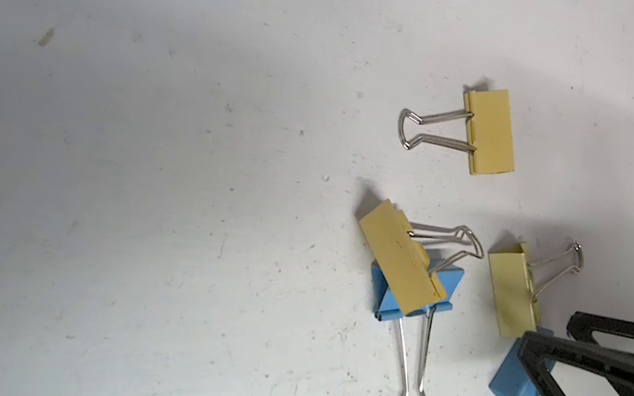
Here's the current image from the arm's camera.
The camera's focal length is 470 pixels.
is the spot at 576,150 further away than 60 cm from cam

no

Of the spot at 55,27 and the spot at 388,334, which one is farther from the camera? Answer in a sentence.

The spot at 388,334 is further.

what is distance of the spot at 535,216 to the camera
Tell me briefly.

31.9 cm, roughly.

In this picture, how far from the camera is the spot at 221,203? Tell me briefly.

Around 22.6 cm.

